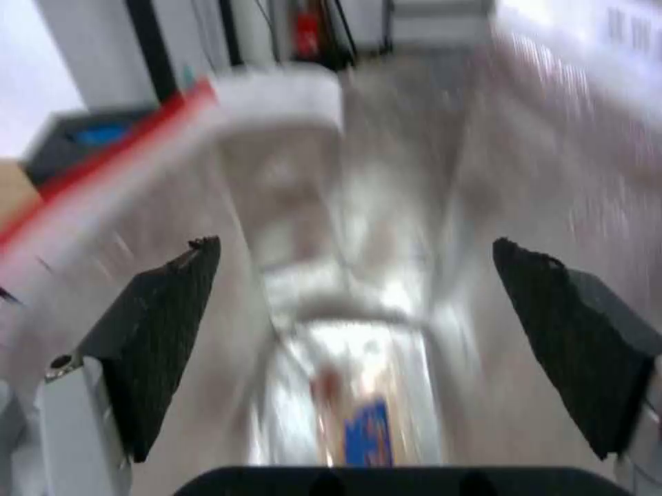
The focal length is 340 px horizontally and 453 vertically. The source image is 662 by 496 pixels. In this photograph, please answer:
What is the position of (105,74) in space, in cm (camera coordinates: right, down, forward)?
(-45.8, -26.6, 67.0)

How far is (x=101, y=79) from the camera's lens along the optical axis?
66.2 cm

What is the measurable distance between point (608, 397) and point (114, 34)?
2.882 feet

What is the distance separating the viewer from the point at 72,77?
620mm

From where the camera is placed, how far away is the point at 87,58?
627 mm

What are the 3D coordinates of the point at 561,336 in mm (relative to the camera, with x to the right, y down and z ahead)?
(62, 17, 90)

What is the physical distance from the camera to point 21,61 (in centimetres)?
61.5

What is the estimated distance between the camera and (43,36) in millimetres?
585

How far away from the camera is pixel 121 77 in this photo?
715mm

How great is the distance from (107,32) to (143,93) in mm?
126

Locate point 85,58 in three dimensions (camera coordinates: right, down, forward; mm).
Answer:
(-463, -270, 622)

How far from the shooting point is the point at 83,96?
640 millimetres

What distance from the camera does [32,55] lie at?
0.607m

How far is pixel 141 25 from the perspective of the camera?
65.3 cm
